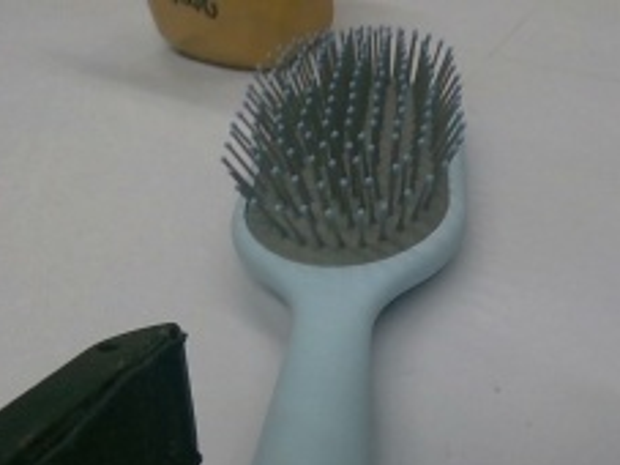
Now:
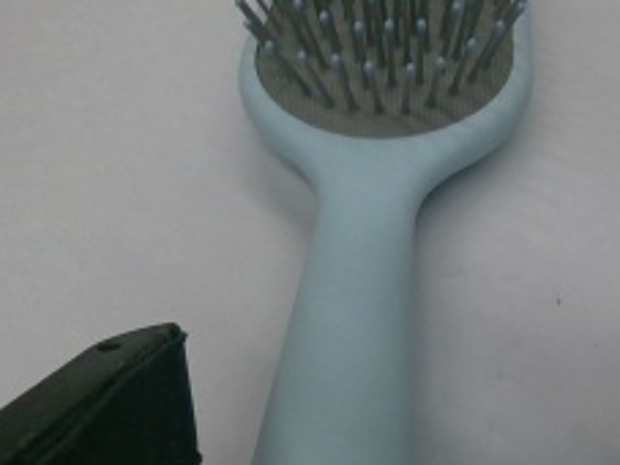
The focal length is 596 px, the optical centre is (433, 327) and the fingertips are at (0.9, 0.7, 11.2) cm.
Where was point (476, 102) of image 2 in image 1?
[419, 235]
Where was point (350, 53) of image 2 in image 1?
[318, 203]
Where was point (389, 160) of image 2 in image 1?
[350, 282]
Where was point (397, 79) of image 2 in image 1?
[354, 221]
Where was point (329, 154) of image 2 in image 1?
[301, 280]
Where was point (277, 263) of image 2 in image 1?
[259, 371]
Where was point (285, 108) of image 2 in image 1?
[267, 247]
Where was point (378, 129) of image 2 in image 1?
[341, 259]
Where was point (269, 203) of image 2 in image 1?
[254, 323]
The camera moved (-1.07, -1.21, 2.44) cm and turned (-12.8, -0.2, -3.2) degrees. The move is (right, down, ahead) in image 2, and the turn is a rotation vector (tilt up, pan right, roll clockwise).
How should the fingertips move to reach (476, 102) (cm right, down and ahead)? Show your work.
In image 1: (419, 235)
Lens distortion: small
With the camera's turn undone = (419, 235) rotated by (12.8, 0.2, 3.2) degrees = (430, 91)
Shift in x = 430 − 476 = -46 px
Pixels from centre = 430 − 433 = -3 px
Depth = (focal length × move right − pixels from centre × move ahead) ÷ shift = (596 × (-1.07) − (-3) × 2.44) ÷ (-46) = (-637.72 − (-7.32)) ÷ (-46) = -630.4 ÷ (-46) = 13.7 cm
Right of the camera = (x − centre x) × depth ÷ focal length = (476 − 433) × 13.7 ÷ 596 = 1.0 cm
Down from the camera = (y − centre y) × depth ÷ focal length = (102 − 327) × 13.7 ÷ 596 = -5.2 cm
From the fingertips = (right, down, depth) − fingertips = (1.0, -5.2, 13.7) − (0.9, 0.7, 11.2) = (0.1, -5.9, 2.5) cm
Between the fingers? no
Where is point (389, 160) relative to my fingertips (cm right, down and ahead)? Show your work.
In image 1: (350, 282)
Lens distortion: small
With the camera's turn undone = (350, 282) rotated by (12.8, 0.2, 3.2) degrees = (355, 139)
Shift in x = 355 − 389 = -34 px
Pixels from centre = 355 − 433 = -78 px
Depth = (focal length × move right − pixels from centre × move ahead) ÷ shift = (596 × (-1.07) − (-78) × 2.44) ÷ (-34) = (-637.72 − (-190.32)) ÷ (-34) = -447.4 ÷ (-34) = 13.2 cm
Right of the camera = (x − centre x) × depth ÷ focal length = (389 − 433) × 13.2 ÷ 596 = -1.0 cm
Down from the camera = (y − centre y) × depth ÷ focal length = (160 − 327) × 13.2 ÷ 596 = -3.7 cm
From the fingertips = (right, down, depth) − fingertips = (-1.0, -3.7, 13.2) − (0.9, 0.7, 11.2) = (-1.9, -4.4, 2.0) cm
Between the fingers? no
